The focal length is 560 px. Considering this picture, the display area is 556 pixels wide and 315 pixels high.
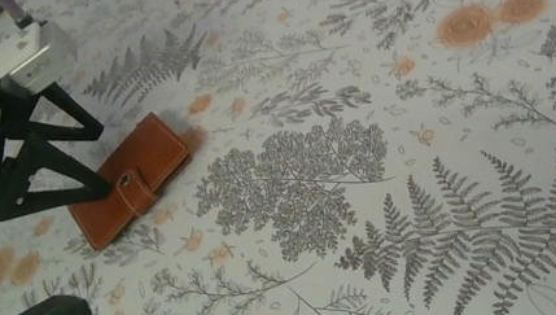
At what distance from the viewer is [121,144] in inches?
19.38

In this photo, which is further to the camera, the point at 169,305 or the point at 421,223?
the point at 169,305

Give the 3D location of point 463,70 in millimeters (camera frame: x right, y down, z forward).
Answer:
(125, -59, 361)

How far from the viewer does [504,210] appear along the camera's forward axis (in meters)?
0.296

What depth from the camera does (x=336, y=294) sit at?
326 mm

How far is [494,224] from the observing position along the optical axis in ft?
0.971

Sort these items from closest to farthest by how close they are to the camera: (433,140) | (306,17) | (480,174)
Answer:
(480,174), (433,140), (306,17)

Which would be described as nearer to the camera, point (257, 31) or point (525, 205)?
point (525, 205)

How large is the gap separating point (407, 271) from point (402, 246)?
0.016m

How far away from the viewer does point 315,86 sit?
43.0cm

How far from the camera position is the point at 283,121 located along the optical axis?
42.8 centimetres

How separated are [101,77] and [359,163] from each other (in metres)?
0.352

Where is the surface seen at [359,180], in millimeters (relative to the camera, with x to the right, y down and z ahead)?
(54, 15, 360)

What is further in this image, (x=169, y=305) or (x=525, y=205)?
(x=169, y=305)

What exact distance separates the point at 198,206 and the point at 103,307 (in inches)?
3.82

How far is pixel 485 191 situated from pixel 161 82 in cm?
34.0

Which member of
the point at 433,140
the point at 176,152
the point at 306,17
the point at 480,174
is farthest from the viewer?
the point at 306,17

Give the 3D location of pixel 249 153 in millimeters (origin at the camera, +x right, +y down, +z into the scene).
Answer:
(-20, -4, 428)

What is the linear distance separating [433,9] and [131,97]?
303 millimetres

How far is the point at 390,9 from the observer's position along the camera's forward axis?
1.418 feet

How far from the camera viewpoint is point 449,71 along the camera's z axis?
367 mm

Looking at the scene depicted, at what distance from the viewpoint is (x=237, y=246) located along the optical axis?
0.385 metres

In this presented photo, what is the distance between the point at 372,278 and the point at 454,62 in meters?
0.158
